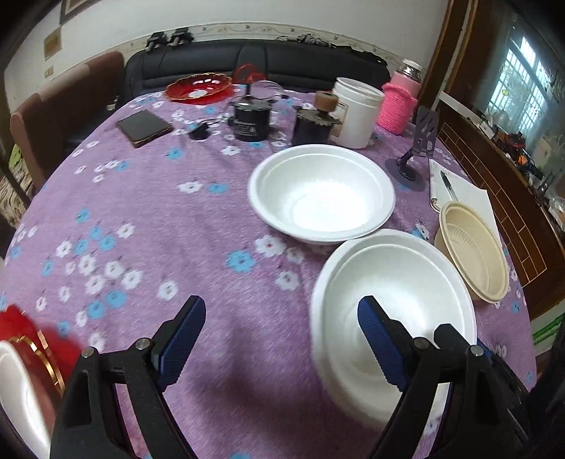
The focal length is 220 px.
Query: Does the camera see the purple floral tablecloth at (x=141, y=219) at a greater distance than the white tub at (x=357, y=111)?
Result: nope
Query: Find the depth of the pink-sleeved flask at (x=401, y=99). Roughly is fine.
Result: 13 inches
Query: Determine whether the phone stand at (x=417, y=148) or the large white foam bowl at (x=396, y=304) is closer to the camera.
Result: the large white foam bowl
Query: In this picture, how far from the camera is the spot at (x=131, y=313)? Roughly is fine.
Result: 6 inches
